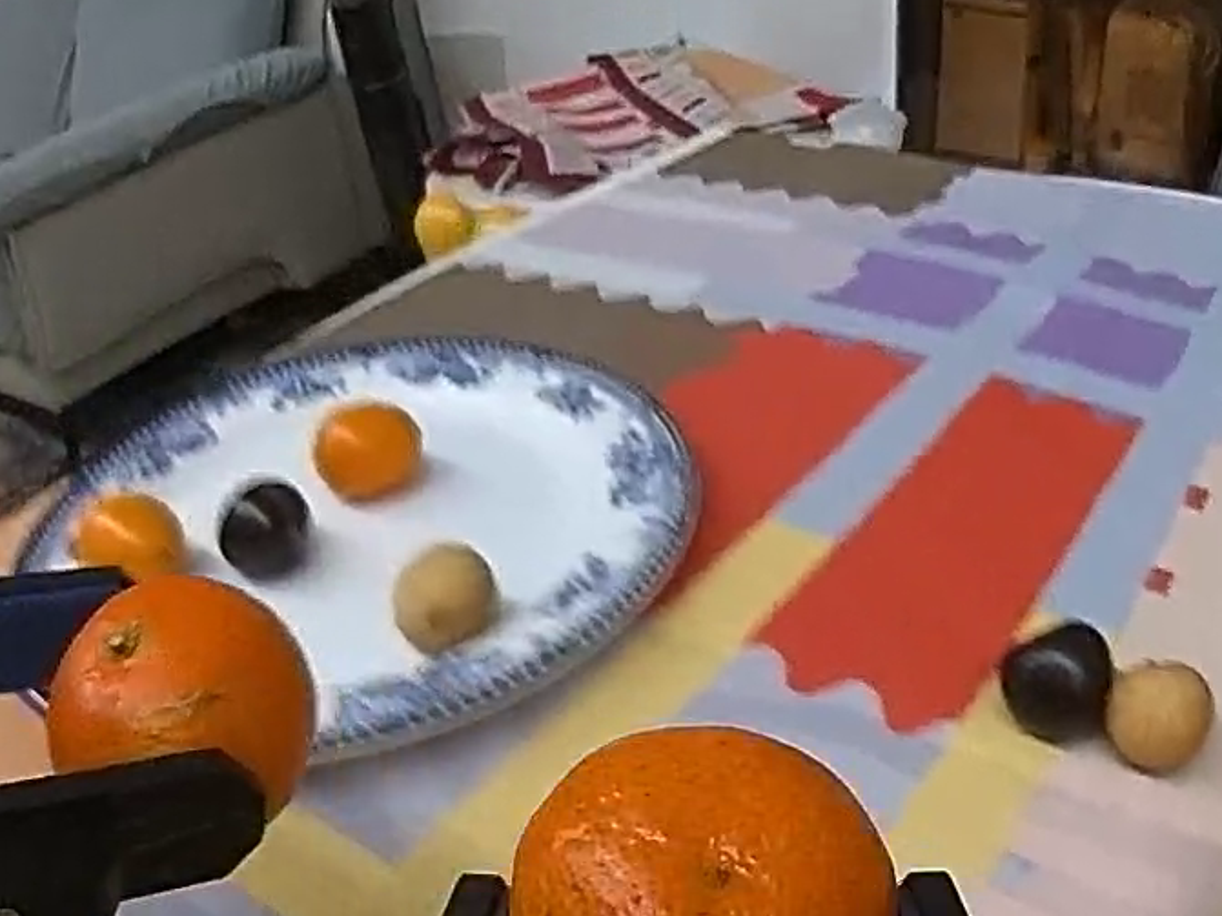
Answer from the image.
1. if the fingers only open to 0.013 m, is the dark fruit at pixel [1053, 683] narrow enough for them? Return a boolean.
false
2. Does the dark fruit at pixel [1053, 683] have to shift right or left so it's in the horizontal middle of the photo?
left
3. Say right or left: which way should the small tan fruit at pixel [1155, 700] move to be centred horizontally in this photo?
left
